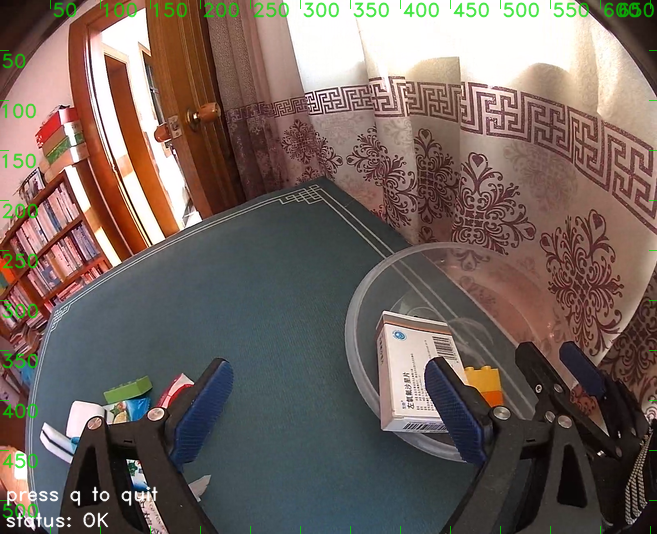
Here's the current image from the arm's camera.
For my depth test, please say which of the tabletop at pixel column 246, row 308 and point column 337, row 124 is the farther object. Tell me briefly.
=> Looks like point column 337, row 124.
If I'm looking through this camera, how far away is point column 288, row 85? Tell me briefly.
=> 52.4 centimeters.
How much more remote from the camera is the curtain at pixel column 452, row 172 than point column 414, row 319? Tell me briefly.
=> Depth difference is 7.4 centimeters.
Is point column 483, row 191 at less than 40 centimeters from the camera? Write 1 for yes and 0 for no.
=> 1
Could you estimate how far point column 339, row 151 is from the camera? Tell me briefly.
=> 42.0 centimeters or so.
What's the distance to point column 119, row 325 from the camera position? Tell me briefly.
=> It's roughly 28.8 centimeters from the lens.
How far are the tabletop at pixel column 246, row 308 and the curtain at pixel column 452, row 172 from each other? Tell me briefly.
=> It comes to 31.0 centimeters.
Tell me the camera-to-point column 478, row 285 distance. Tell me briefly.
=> Looks like 25.7 centimeters.
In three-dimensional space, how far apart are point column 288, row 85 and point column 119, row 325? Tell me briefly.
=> I get 69.5 centimeters.
